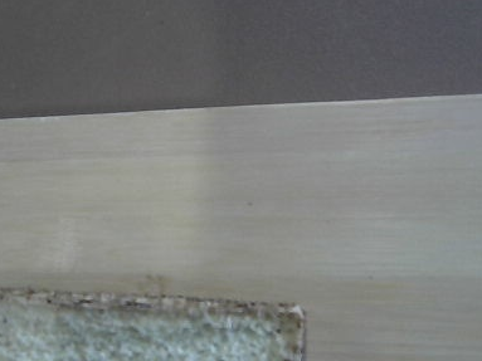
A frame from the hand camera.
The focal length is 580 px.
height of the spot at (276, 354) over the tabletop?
1.8 centimeters

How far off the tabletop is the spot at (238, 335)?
1.8 centimeters

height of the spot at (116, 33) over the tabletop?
0.0 centimeters

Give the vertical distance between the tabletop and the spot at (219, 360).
1.7 centimeters

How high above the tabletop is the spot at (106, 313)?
1.6 centimeters

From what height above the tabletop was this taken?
19.3 centimeters

